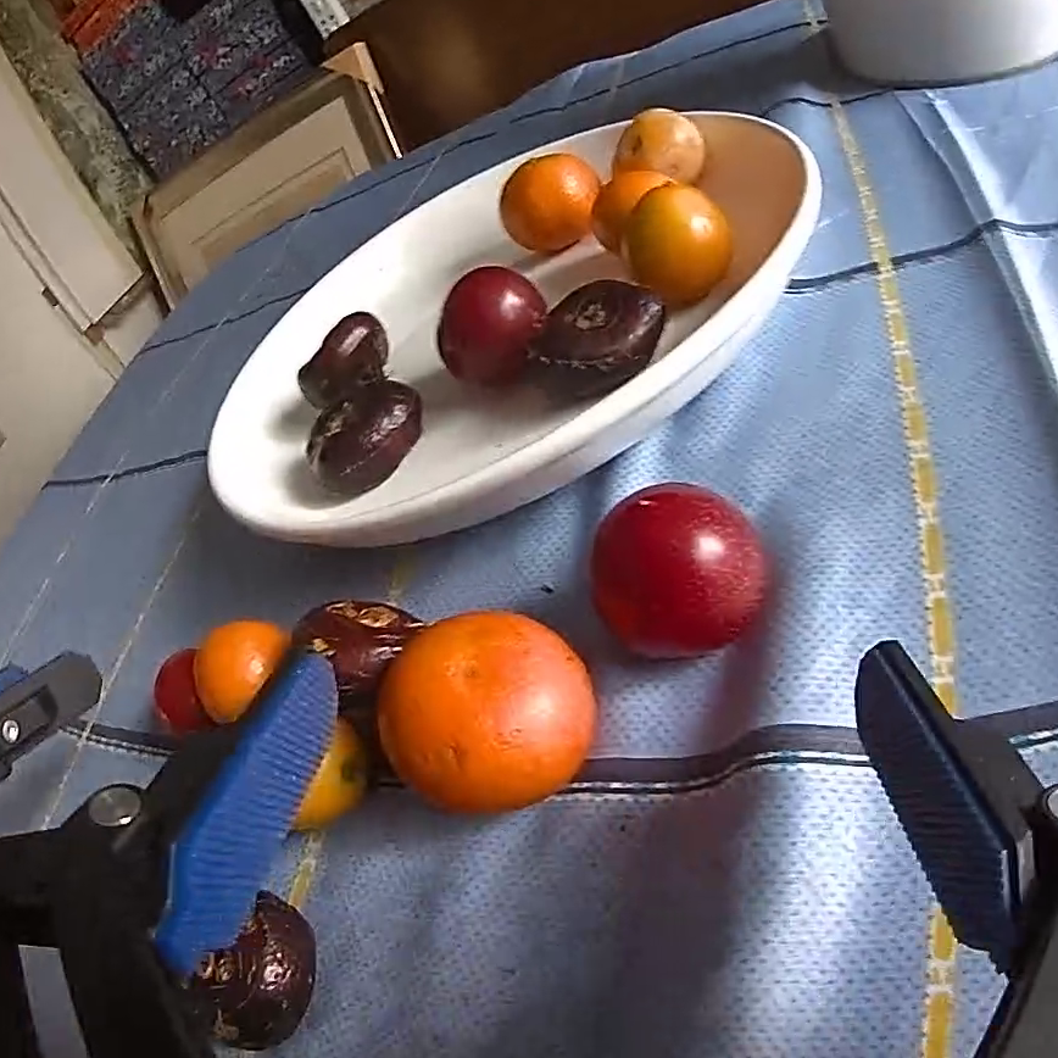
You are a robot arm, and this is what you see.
1. If the camera rolled a full turn around its lens axis, which side of the image would the white plate at (759, 173) be on, right or left?
a. right b. left
a
2. Sweeping the large orange at (488, 713) away from the red fruit at (678, 564) means moving it which way in the image, left or right?
a. right b. left
b
3. Which side of the large orange at (488, 713), left or right from the camera's view, can a gripper come in from sideways with no risk of bumping the red fruit at (678, 564)?
a. left b. right
a
